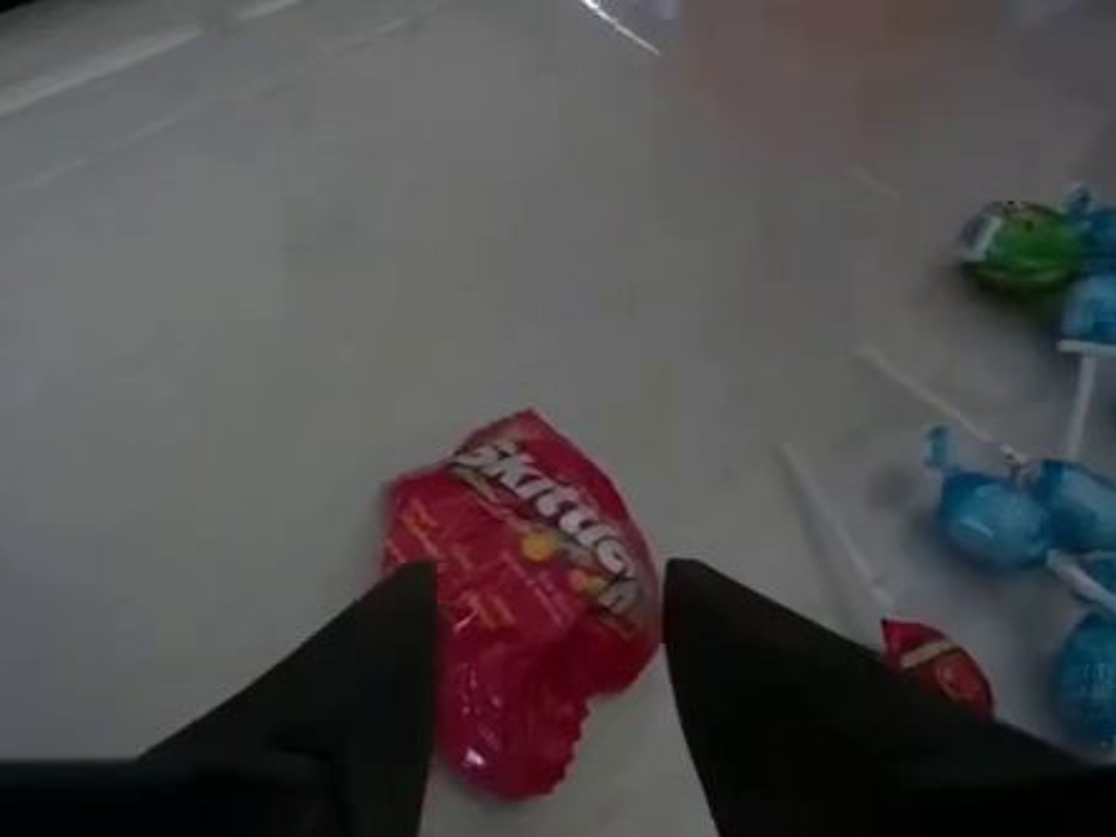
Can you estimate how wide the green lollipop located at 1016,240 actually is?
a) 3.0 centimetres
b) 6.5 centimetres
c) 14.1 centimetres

a

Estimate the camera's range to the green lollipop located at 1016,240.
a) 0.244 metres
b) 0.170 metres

a

